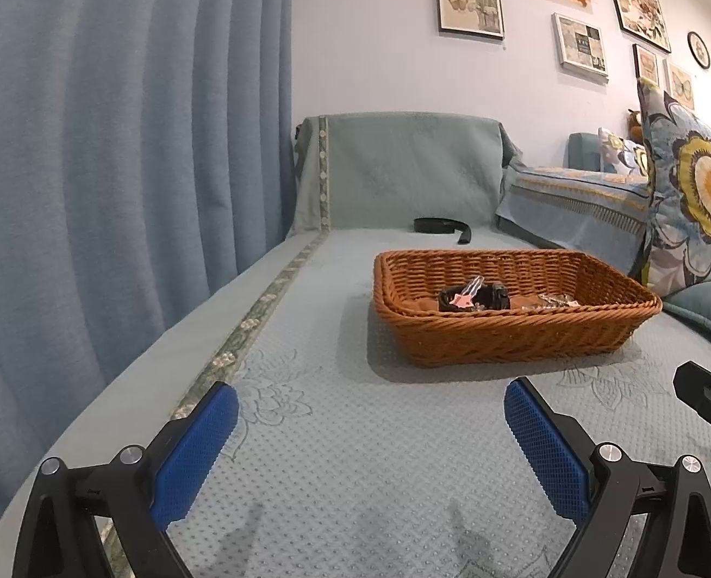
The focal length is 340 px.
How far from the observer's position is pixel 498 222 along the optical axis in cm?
111.8

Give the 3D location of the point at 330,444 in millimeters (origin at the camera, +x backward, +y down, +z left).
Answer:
(-201, 101, 17)

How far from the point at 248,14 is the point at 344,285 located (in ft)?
2.63

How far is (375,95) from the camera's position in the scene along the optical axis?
1217mm

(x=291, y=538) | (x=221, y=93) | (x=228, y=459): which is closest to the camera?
(x=291, y=538)

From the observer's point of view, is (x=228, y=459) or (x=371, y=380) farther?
(x=371, y=380)

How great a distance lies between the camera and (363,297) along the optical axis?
17.66 inches

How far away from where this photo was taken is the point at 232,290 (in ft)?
1.85

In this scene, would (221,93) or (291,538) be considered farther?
(221,93)

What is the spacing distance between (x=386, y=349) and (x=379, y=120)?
3.507 feet

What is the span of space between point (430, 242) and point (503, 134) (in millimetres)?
709

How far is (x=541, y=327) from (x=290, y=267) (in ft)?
1.65

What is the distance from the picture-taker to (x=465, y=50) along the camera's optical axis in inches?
44.06

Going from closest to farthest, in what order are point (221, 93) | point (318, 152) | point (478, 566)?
point (478, 566) → point (221, 93) → point (318, 152)

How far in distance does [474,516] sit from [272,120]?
122.5cm

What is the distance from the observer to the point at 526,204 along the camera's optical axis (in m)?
0.94

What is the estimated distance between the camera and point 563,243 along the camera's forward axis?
0.68m

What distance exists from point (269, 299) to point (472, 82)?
129.2cm

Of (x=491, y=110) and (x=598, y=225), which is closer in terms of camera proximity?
(x=598, y=225)

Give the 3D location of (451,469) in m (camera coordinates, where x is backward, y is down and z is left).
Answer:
(-0.172, 0.107, -0.056)

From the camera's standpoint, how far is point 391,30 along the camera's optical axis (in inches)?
43.82

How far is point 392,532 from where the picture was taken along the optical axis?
0.444ft

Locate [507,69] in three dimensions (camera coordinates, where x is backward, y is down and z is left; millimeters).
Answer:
(-1129, -975, -656)
